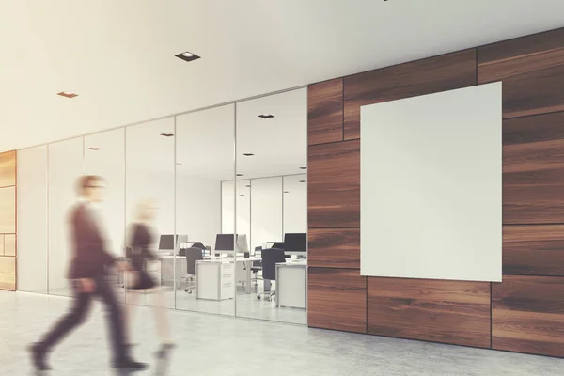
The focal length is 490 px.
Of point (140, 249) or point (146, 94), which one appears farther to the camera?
point (146, 94)

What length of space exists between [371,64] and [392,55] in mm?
362

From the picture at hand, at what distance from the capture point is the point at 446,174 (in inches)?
231

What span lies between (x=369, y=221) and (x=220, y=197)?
4.56m

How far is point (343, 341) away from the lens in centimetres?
601

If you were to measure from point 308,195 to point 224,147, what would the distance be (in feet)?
14.5

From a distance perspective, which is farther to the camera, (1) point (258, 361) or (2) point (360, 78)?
(2) point (360, 78)

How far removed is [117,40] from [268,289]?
275 inches

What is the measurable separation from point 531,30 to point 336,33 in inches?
83.4

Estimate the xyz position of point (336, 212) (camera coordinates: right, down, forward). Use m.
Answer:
(0.74, 0.34, 6.78)

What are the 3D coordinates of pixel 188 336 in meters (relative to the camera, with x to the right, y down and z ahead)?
(-1.23, 1.95, 6.47)

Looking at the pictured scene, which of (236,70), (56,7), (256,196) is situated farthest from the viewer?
(256,196)

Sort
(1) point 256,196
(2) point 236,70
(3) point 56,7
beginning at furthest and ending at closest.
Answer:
(1) point 256,196 > (2) point 236,70 > (3) point 56,7

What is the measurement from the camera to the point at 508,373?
4605mm

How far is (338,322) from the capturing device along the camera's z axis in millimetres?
6684

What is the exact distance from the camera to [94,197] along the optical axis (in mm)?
4559

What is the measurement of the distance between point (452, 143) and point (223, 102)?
13.0 ft

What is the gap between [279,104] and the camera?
27.0ft

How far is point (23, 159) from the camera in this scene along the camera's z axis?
498 inches

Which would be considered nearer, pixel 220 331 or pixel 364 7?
pixel 364 7

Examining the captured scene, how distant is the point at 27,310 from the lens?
8.96 meters

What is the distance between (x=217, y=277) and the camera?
34.4ft

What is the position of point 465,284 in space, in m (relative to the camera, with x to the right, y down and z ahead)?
(2.12, 1.11, 5.68)
